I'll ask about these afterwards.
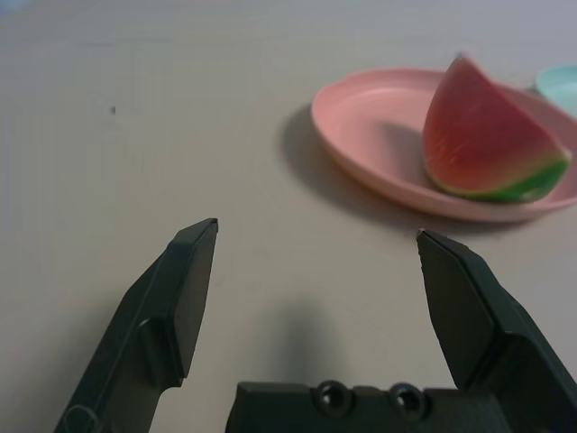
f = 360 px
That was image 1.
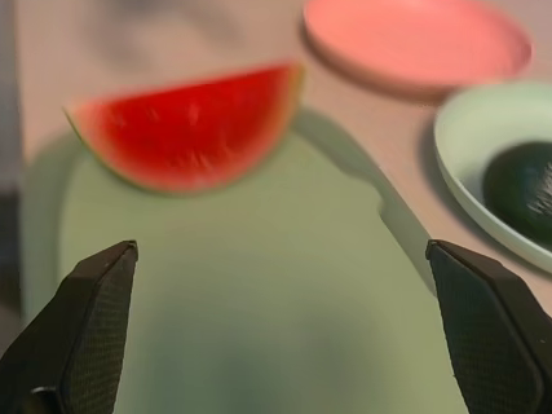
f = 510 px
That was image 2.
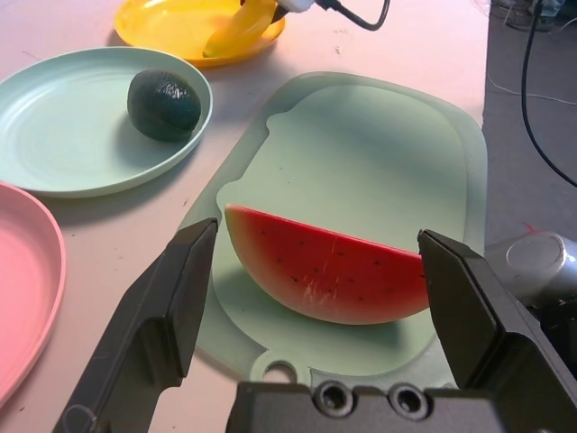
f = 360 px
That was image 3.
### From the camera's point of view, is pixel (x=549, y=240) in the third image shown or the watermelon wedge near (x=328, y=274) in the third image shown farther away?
pixel (x=549, y=240) in the third image shown

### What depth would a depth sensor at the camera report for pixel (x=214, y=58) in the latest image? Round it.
15 in

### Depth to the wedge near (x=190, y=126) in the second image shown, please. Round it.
11 in

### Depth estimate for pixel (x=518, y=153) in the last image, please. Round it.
55 in

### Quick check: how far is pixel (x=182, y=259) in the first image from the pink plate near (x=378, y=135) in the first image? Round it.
8 in

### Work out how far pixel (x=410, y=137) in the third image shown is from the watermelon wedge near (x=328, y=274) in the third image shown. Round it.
8 in

